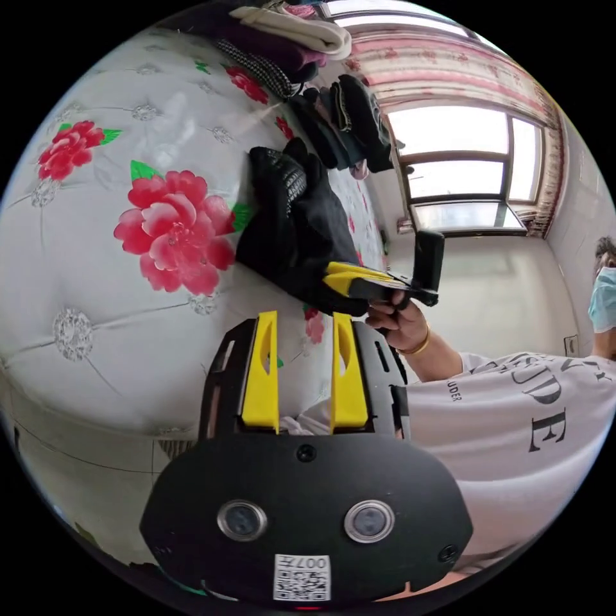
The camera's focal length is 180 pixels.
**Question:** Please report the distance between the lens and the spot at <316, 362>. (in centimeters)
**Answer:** It's about 29.0 cm away.

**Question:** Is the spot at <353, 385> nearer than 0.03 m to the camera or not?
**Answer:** no

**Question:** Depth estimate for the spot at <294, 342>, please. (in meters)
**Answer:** Looks like 0.244 m.

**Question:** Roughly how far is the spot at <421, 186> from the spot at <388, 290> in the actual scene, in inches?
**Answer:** Roughly 84.4 in.

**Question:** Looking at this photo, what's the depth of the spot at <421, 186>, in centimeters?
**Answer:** Roughly 144.3 cm.

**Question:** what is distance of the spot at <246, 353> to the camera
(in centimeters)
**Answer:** Somewhere near 8.6 cm.

